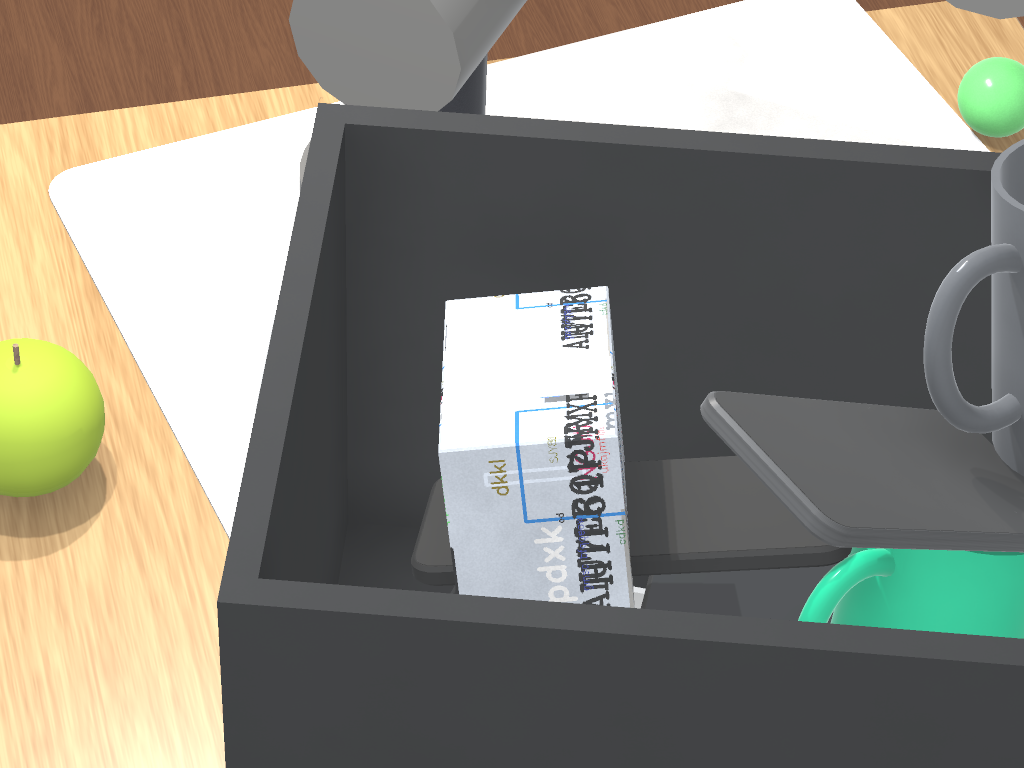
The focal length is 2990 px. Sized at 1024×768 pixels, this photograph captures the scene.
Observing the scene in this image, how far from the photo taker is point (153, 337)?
1367 mm

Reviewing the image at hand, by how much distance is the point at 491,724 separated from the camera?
3.222 feet

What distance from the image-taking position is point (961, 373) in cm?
119.5

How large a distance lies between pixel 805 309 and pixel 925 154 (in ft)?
0.280

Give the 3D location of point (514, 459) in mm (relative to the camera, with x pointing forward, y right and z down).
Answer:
(1034, 1, 26)

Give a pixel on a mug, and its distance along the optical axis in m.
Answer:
(1004, 320), 1.062 m

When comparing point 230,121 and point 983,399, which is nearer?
point 983,399

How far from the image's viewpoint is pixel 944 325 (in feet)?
3.399

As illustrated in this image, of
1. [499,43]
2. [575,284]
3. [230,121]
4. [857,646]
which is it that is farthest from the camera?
[499,43]

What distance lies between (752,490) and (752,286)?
99 mm

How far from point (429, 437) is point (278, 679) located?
0.920 feet

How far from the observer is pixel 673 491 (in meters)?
1.118

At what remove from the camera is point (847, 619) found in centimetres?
110.8

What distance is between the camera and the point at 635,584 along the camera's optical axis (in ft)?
4.133

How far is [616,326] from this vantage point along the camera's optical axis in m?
1.192

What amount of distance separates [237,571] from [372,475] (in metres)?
0.301

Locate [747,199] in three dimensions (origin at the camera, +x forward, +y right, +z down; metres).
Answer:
(1.142, 0.090, -0.071)

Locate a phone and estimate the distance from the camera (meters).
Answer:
[874, 472], 1.019 meters

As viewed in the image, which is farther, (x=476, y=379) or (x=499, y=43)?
(x=499, y=43)
